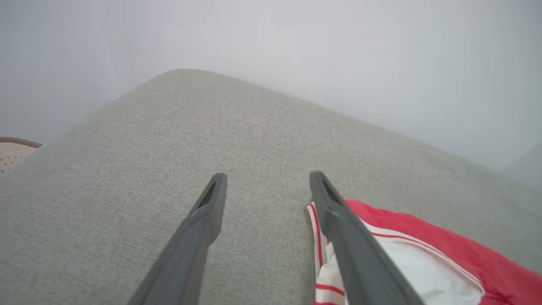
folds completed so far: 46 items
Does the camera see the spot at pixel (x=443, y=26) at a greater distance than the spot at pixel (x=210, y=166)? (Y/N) Y
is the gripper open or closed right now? The gripper is open, with a gap between its two fingers.
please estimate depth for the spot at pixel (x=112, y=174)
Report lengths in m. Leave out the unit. 0.220
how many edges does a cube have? A cube has 12 edges.
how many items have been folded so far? 46 items have been folded so far.
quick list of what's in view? Two dark gripper fingers, a red and white piece of cloth, a grey surface, a pale wall and part of a light tan item with a brown rim at the left edge.
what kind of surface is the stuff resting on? a grey, fabric-like surface
